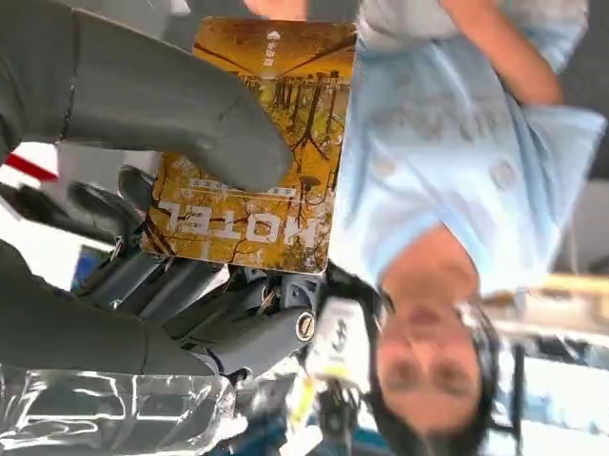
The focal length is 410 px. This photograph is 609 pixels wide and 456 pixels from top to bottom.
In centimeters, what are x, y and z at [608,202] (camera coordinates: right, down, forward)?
(174.1, -14.5, 247.2)

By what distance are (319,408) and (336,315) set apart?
0.41 meters

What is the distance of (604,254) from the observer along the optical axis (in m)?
2.45

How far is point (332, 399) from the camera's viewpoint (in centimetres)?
181.7

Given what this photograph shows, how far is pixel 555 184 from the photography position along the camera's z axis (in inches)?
29.13

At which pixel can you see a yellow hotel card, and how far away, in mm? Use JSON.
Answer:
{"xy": [316, 157], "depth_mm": 120}

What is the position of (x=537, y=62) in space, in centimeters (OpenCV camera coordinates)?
(37.1, -26.7, 68.4)

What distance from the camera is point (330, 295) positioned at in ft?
6.42

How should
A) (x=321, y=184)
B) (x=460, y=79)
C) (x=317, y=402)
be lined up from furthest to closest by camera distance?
(x=317, y=402), (x=460, y=79), (x=321, y=184)

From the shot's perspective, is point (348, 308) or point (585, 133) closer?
point (585, 133)

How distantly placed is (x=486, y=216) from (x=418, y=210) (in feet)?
0.35

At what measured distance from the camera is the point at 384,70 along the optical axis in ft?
2.28

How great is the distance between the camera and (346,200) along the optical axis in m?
0.71

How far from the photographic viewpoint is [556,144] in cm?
72.6

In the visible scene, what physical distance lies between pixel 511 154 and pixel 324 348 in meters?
1.36

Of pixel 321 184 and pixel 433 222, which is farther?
pixel 433 222

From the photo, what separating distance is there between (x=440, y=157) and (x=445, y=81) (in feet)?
0.40

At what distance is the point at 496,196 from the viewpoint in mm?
665
